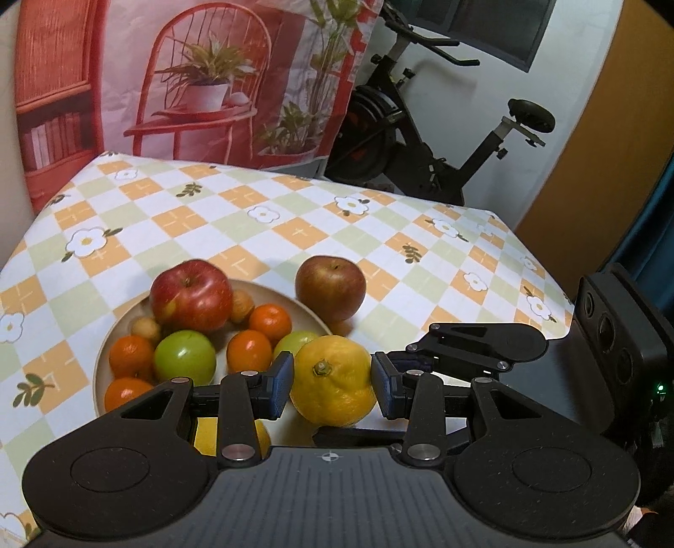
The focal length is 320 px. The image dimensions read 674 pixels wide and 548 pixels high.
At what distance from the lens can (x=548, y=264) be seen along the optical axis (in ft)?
2.766

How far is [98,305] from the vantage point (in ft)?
0.776

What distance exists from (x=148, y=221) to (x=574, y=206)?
3.439 ft

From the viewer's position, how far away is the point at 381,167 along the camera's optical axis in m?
1.392

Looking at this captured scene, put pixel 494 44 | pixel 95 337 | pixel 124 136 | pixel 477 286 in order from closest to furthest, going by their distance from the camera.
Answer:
pixel 95 337 < pixel 477 286 < pixel 124 136 < pixel 494 44

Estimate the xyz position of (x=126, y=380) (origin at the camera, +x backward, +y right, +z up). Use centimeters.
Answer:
(-17.1, -13.5, -6.3)

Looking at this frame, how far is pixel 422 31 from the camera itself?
115.7cm

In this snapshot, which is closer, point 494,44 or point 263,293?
point 263,293

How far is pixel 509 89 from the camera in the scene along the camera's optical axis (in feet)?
3.507

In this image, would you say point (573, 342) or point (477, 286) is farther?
point (477, 286)

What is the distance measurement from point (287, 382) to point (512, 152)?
1.531 metres

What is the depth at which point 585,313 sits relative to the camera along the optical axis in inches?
5.65

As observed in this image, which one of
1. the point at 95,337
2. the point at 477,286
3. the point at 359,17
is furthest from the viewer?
the point at 359,17

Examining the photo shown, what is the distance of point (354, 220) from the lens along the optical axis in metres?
0.462

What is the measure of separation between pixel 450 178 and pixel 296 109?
2.219ft

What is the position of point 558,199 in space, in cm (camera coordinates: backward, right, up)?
(-74.7, 69.2, 25.8)

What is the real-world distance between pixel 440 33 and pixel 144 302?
1.789m

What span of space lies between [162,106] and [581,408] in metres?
0.925

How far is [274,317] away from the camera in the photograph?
0.824 feet

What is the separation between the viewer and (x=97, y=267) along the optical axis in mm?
265

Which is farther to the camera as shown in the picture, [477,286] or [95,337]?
[477,286]

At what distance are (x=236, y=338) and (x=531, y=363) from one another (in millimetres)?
203

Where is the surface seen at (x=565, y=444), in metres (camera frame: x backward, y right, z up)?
(-0.051, 0.054, -0.037)
